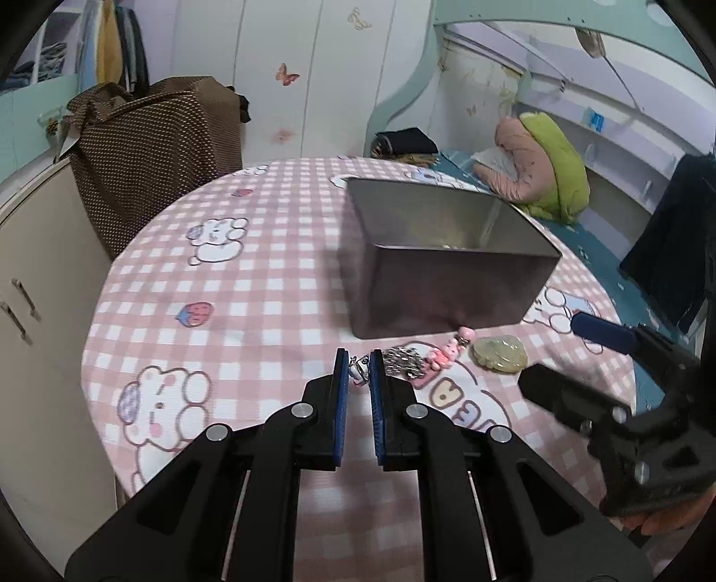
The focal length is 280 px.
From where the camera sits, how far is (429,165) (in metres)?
1.436

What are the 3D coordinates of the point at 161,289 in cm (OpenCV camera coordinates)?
(-15.2, 0.1, 17.3)

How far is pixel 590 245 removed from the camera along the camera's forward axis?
1101 millimetres

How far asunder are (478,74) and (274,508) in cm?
207.4

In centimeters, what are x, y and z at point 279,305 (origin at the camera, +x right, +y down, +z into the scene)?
(-5.3, 1.2, 18.0)

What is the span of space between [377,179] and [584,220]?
1838 millimetres

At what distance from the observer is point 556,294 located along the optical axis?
234 mm

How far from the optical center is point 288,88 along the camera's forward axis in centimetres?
111.2

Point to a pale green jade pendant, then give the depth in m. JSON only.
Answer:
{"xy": [500, 355], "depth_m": 0.159}

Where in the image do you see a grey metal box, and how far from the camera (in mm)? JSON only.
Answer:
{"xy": [447, 286], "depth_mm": 150}

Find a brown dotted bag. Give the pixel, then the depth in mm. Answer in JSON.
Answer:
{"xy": [151, 148], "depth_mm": 507}

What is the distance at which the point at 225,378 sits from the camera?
5.28 inches

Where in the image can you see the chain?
[358, 374]

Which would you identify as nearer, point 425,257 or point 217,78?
point 425,257

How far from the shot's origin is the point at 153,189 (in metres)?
0.580

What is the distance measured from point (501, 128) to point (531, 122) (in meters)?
0.198

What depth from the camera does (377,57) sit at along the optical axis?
111.0 cm

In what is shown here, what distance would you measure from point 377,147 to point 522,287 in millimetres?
1434

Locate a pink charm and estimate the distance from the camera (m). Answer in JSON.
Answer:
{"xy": [442, 353], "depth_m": 0.163}

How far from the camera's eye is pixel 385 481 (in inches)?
4.17

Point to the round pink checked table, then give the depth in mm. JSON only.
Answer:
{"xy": [251, 286], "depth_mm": 190}

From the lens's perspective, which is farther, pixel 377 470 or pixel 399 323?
pixel 399 323
